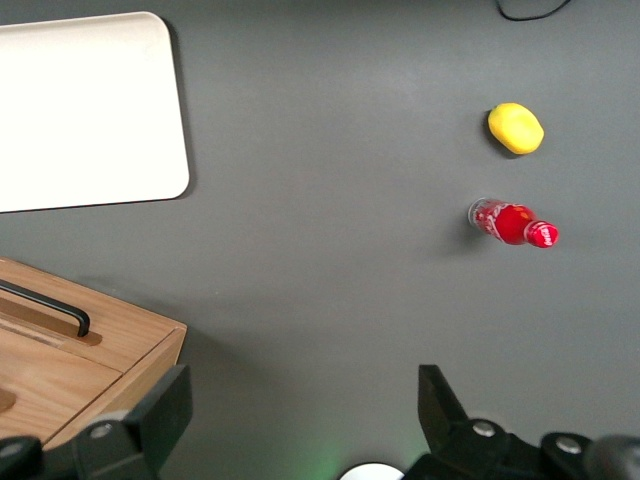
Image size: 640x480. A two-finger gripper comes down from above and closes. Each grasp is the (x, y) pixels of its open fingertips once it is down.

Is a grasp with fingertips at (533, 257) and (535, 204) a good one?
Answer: Yes

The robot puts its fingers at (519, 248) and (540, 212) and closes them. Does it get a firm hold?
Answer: Yes

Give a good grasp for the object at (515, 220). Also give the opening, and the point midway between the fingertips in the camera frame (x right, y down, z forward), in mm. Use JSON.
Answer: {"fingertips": [[512, 255], [543, 203]], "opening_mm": 67, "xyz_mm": [234, -12, 440]}

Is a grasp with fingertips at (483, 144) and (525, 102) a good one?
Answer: Yes

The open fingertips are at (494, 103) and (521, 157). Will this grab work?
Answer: Yes

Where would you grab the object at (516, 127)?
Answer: [[488, 151], [532, 108]]

